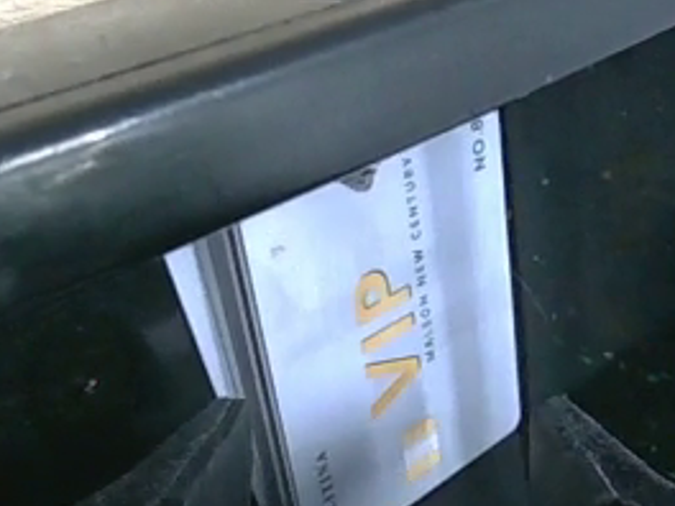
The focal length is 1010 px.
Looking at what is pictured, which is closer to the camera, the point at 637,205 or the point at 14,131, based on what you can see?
the point at 14,131

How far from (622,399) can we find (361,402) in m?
0.048

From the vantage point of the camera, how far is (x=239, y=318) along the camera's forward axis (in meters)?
0.151

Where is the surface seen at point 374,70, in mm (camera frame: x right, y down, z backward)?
(2, -11, -61)

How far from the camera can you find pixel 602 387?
180 millimetres

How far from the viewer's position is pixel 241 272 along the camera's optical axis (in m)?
0.147

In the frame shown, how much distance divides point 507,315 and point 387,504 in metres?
0.041

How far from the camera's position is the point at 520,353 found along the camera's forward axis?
0.630 ft

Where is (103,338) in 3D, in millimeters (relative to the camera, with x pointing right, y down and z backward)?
(-33, 12, -145)

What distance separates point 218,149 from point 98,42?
5.9 cm

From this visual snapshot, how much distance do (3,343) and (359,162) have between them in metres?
0.088

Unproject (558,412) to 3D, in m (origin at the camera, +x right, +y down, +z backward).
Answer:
(0.030, 0.022, -0.134)

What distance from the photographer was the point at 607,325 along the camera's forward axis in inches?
6.79

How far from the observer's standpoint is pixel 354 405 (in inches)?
6.60

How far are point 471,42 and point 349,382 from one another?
105 millimetres

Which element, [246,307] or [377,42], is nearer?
[377,42]

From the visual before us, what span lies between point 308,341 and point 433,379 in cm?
3.1

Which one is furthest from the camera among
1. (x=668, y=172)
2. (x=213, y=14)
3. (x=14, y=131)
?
(x=668, y=172)

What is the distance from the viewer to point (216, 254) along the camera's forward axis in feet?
0.484

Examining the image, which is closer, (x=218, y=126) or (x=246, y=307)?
(x=218, y=126)

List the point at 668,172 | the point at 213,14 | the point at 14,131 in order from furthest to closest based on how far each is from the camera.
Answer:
the point at 668,172 > the point at 213,14 > the point at 14,131

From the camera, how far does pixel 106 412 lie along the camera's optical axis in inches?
5.84

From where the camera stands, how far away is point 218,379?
0.517 ft
